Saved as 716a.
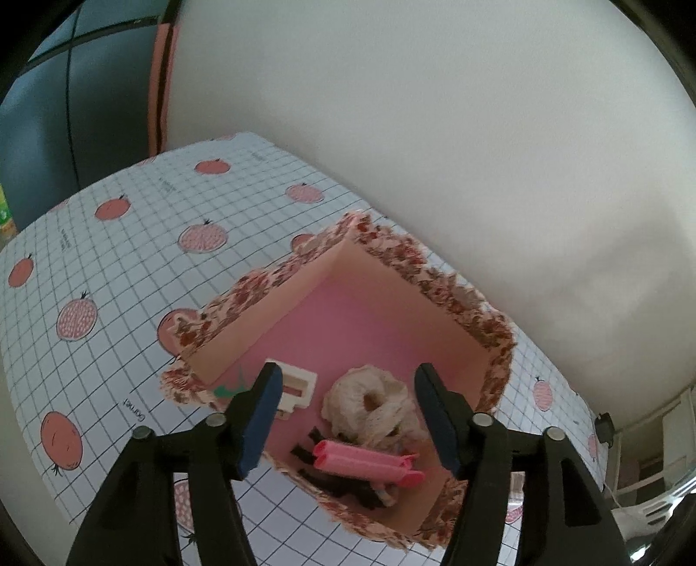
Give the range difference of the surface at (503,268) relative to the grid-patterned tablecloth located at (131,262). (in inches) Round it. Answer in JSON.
{"estimate_in": 9}
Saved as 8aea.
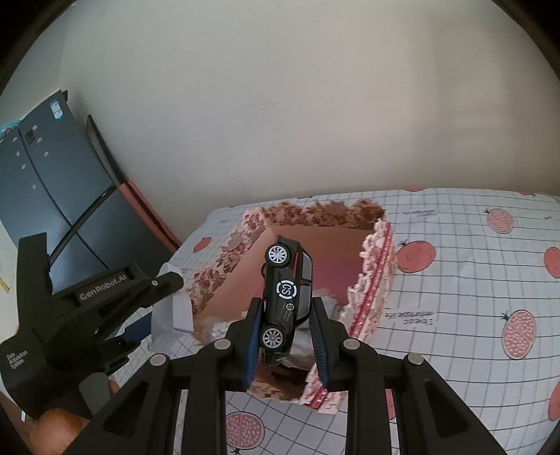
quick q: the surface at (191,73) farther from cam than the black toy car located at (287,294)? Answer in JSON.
{"estimate": true}
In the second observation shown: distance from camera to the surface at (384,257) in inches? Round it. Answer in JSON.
{"estimate_in": 9}
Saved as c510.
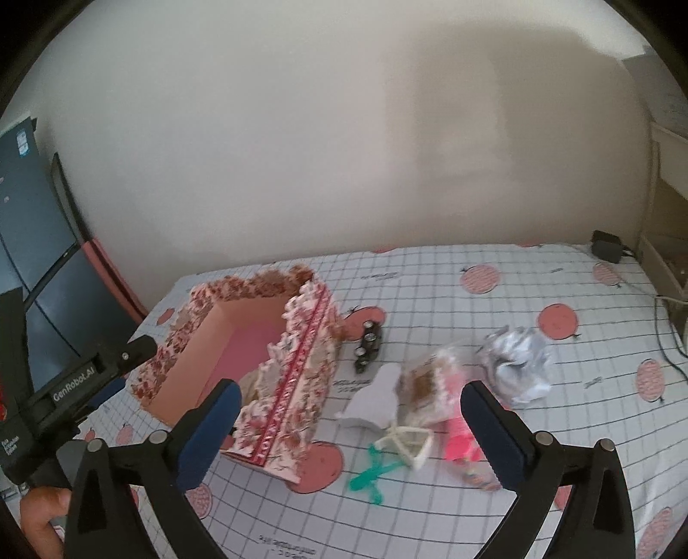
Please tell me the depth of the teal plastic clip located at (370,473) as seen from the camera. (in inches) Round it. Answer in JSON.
{"estimate_in": 9}
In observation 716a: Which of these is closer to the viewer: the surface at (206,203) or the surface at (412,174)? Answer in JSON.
{"estimate": "surface at (206,203)"}
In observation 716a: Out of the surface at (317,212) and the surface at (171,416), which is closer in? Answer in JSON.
{"estimate": "surface at (171,416)"}
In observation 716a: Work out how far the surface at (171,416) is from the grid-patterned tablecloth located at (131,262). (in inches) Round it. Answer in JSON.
{"estimate_in": 9}
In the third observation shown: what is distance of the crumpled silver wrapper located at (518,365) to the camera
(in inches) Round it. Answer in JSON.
{"estimate_in": 9}
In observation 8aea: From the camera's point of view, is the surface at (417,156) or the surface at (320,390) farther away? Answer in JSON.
{"estimate": "surface at (417,156)"}
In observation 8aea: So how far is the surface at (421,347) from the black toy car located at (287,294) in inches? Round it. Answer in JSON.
{"estimate_in": 8}
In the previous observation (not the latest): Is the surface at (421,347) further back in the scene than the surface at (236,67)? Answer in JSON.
{"estimate": false}
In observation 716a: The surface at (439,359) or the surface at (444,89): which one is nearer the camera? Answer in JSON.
{"estimate": "surface at (439,359)"}
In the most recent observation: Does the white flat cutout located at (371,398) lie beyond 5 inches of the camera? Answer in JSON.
{"estimate": true}
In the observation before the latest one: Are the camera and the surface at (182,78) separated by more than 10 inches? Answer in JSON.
{"estimate": true}
